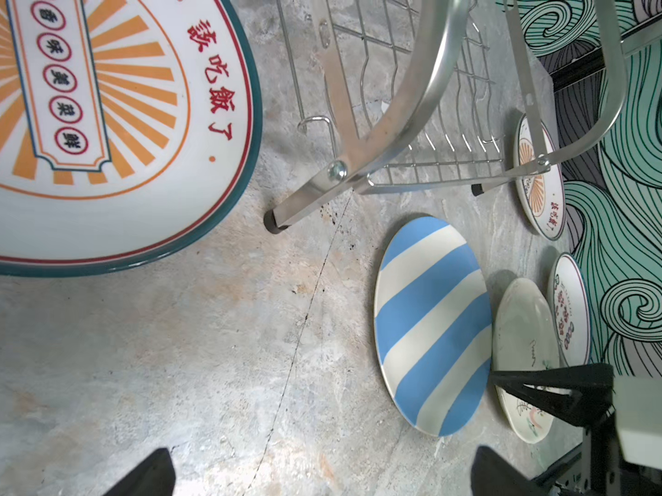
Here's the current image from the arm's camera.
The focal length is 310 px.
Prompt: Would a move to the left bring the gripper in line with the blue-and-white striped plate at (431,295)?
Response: No.

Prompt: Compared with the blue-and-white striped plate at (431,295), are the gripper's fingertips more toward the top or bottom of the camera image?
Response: Bottom.

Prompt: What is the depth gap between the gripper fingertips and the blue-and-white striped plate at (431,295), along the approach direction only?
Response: 215 millimeters.

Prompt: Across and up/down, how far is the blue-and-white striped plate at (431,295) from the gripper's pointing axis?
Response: 114 millimeters to the right, 66 millimeters down.

